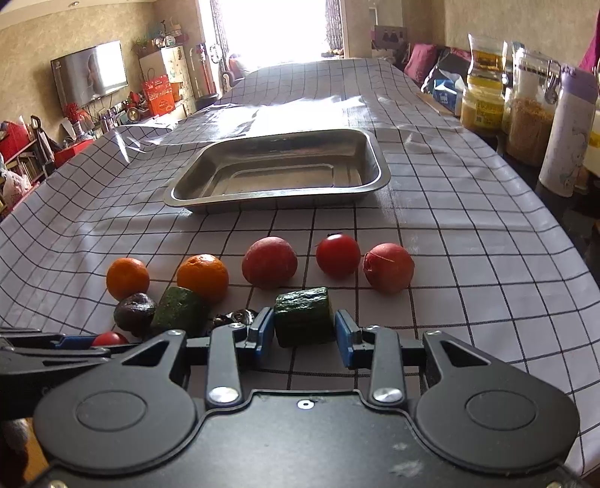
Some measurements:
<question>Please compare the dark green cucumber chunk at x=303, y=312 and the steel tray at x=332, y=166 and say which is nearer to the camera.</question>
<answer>The dark green cucumber chunk</answer>
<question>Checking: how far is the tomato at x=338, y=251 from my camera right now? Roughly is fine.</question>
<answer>About 20cm</answer>
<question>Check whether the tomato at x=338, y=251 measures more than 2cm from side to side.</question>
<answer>Yes</answer>
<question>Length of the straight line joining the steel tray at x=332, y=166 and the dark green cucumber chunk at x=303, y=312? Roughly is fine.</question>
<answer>About 25cm</answer>
